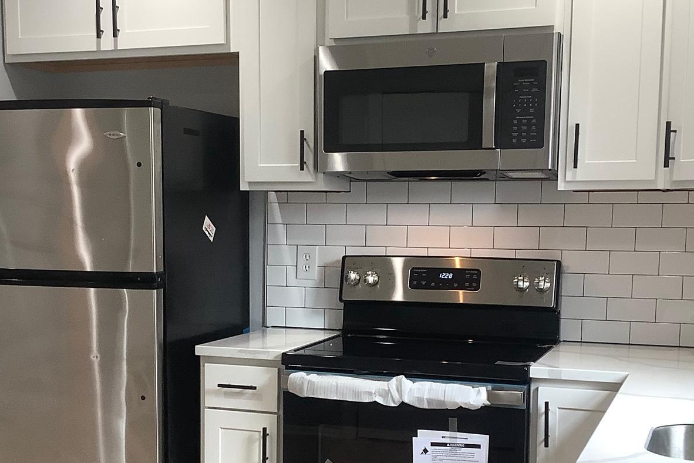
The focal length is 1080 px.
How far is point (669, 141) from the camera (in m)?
3.12
